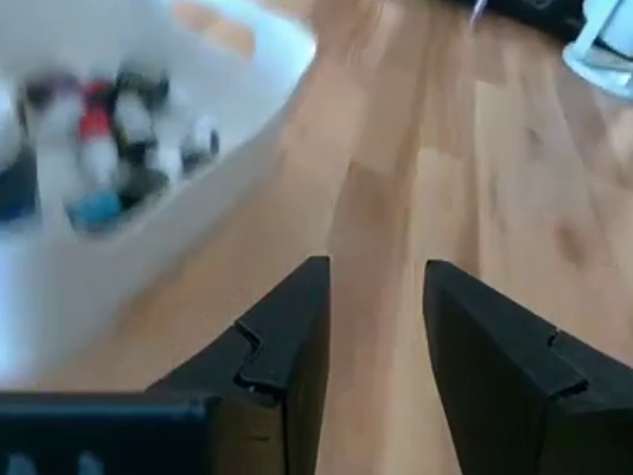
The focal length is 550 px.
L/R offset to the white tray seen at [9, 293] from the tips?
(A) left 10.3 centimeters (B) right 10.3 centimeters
(A) left 10.3 centimeters
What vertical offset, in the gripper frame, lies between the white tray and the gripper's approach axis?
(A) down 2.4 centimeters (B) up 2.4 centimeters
(A) down 2.4 centimeters
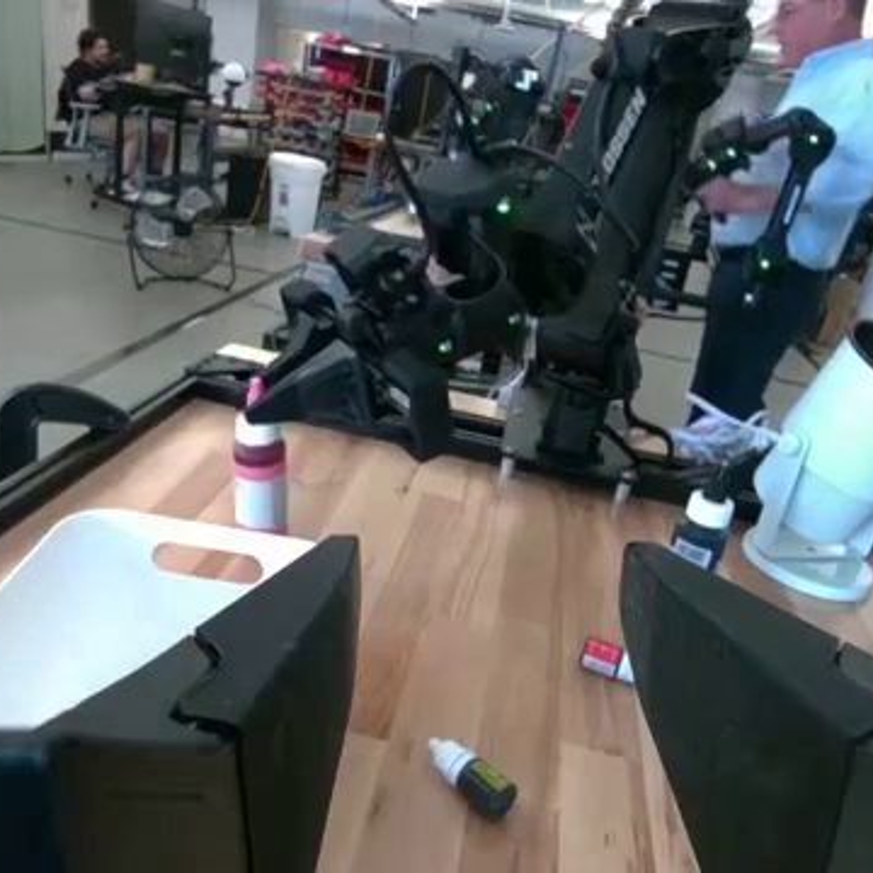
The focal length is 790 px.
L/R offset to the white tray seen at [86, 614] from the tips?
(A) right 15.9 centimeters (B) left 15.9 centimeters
(B) left 15.9 centimeters
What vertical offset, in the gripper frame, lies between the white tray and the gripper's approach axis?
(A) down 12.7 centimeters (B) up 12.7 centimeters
(A) down 12.7 centimeters
